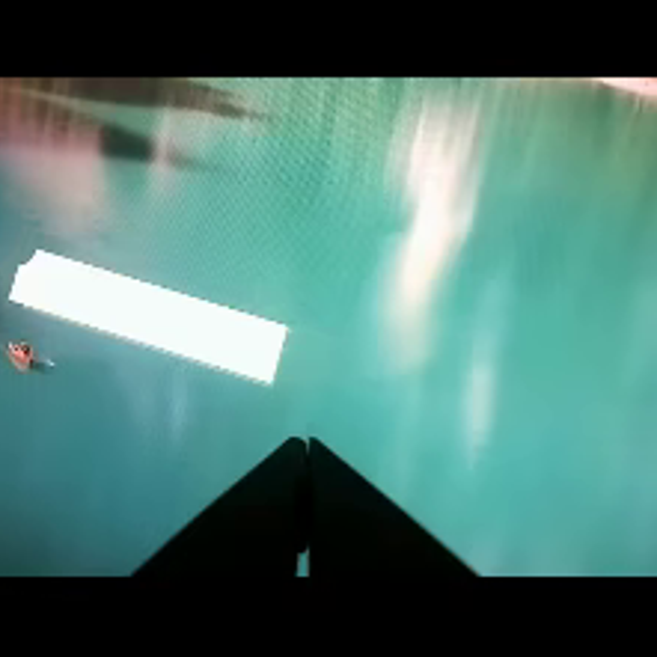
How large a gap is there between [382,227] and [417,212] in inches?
0.74

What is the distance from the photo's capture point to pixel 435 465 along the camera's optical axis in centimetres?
35.0

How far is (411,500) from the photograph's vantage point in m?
0.353

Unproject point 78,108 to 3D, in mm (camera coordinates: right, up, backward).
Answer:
(-131, 116, -357)

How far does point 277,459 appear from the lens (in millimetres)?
147

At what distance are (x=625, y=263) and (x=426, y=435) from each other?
0.411 feet

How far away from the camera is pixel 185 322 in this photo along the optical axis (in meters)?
0.359

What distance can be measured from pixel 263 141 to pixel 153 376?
136 mm

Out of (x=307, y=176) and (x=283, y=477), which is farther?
(x=307, y=176)

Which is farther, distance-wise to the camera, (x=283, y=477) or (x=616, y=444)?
(x=616, y=444)

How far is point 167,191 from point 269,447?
0.475 feet

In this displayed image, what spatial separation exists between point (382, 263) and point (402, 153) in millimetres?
54

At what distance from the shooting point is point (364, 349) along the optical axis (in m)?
0.350

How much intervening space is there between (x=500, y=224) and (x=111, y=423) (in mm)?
229

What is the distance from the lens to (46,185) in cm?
36.2

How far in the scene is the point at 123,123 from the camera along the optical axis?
1.167 feet

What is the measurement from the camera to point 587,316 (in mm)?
339

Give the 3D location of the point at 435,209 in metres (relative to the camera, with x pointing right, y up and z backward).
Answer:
(0.052, 0.058, -0.343)

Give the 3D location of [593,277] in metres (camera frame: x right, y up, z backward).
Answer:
(0.126, 0.024, -0.338)

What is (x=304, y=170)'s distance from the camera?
1.141 ft

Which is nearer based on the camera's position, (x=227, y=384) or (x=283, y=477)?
(x=283, y=477)
